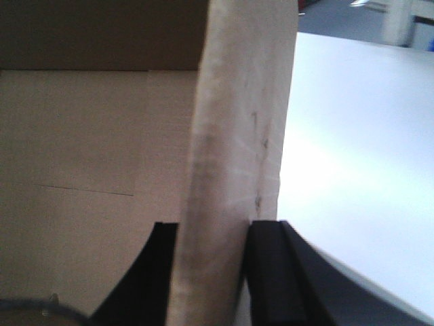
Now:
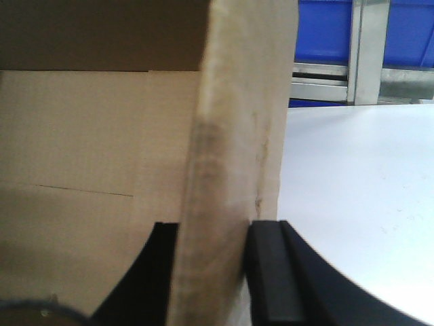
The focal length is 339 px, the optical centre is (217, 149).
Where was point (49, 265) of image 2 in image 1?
[53, 266]
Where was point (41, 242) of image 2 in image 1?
[44, 244]
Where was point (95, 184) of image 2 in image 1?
[97, 185]
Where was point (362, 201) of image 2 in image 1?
[361, 200]
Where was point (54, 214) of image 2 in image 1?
[57, 215]
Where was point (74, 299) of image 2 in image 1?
[78, 299]
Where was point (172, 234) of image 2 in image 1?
on the gripper
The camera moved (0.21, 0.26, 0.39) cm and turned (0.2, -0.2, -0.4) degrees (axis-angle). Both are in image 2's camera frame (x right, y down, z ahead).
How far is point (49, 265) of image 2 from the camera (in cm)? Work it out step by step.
In image 1: (53, 266)
Lens distortion: small
Corrected for the turn = (53, 266) rotated by (-0.2, 0.2, 0.4) degrees = (53, 266)
Shift in x = 53 − 49 = 4 px, too small to triangulate
Estimated depth ≈ 35.1 cm
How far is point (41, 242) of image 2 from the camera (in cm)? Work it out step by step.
In image 1: (44, 244)
Lens distortion: small
Corrected for the turn = (44, 244) rotated by (-0.2, 0.2, 0.4) degrees = (45, 244)
Shift in x = 45 − 41 = 4 px, too small to triangulate
Estimated depth ≈ 35.7 cm
